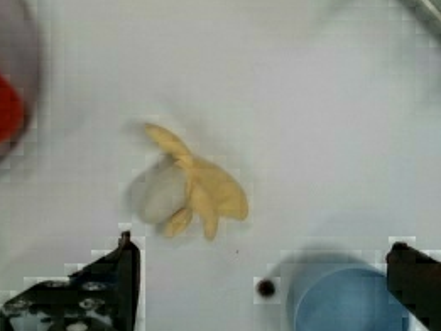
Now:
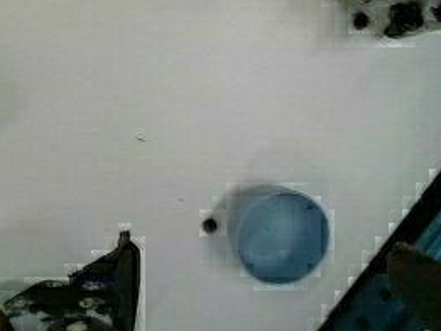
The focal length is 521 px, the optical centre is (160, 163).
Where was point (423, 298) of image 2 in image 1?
on the gripper
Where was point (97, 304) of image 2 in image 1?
on the gripper
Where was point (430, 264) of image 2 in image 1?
on the gripper
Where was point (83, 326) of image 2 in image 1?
on the gripper
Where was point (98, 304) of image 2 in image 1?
on the gripper
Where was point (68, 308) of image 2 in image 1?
on the gripper
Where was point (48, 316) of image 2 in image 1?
on the gripper
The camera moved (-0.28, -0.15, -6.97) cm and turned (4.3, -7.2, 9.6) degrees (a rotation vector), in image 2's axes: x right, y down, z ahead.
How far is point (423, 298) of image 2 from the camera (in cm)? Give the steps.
Match in image 1: it moves with the camera, so can't triangulate
Estimated depth ≈ 15.2 cm
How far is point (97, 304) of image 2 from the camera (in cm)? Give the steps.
Match in image 1: it moves with the camera, so can't triangulate
Estimated depth ≈ 11.4 cm
